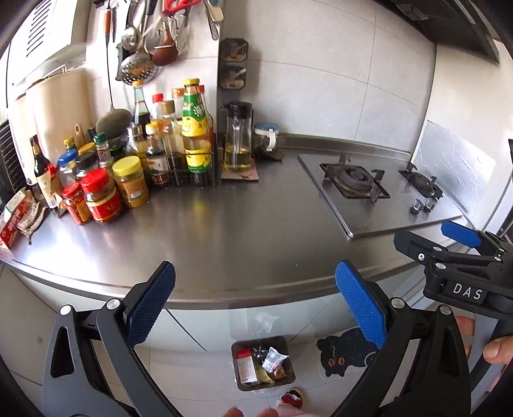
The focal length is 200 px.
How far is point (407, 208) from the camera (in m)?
0.487
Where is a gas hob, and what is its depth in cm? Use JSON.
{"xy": [378, 189], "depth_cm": 46.8}
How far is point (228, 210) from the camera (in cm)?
43.8
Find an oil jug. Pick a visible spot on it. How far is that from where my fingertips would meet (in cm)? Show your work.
Where the fingertips would meet: at (256, 257), depth: about 13.1 cm
Oil jug: at (237, 141), depth: about 50.0 cm
Forward = object depth - fingertip depth = 50.0 - 13.1 = 36.9 cm
Right of the fingertips: about -5.1 cm
Down from the fingertips: about -20.6 cm
Distance = sqrt(forward^2 + right^2 + down^2) = sqrt(36.9^2 + (-5.1)^2 + (-20.6)^2) = 42.6 cm
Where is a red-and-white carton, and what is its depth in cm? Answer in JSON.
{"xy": [246, 365], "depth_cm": 53.5}
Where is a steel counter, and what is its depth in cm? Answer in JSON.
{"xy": [256, 224], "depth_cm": 41.0}
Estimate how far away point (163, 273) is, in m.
0.093
